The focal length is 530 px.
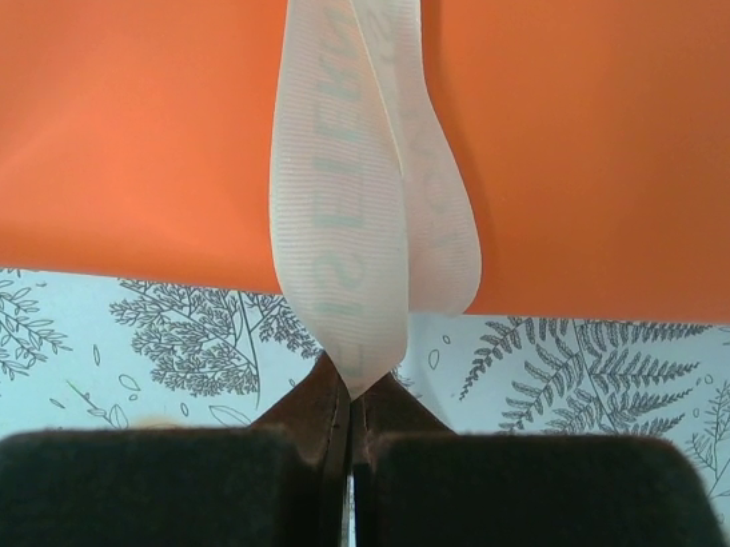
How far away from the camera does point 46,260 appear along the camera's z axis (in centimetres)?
15.6

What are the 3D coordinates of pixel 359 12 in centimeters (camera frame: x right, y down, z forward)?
(-0.1, -6.4, 12.9)

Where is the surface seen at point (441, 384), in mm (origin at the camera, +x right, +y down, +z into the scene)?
(29, 43, 202)

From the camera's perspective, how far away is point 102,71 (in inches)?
5.53

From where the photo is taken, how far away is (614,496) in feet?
0.104

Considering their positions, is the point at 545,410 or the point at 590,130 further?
the point at 545,410

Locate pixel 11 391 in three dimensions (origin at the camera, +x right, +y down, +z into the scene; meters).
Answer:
(-0.127, 0.043, 0.186)

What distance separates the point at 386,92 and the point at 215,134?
0.163ft

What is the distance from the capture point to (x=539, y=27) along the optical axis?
0.144 meters

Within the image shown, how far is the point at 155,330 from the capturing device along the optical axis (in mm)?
181

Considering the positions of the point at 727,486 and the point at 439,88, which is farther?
the point at 727,486

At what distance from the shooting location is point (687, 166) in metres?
0.158

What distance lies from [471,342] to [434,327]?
16 mm

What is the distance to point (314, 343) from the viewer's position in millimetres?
189

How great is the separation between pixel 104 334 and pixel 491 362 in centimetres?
14.1

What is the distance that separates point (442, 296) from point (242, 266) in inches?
2.37

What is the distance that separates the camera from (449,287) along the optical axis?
0.150 m

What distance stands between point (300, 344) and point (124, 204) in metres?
0.076

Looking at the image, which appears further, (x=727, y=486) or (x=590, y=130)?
(x=727, y=486)

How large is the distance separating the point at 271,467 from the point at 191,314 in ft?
0.509

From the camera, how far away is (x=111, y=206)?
0.492ft

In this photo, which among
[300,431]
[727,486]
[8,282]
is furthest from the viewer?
[727,486]

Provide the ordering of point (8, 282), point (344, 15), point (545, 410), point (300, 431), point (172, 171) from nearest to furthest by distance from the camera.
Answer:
point (300, 431), point (344, 15), point (172, 171), point (8, 282), point (545, 410)
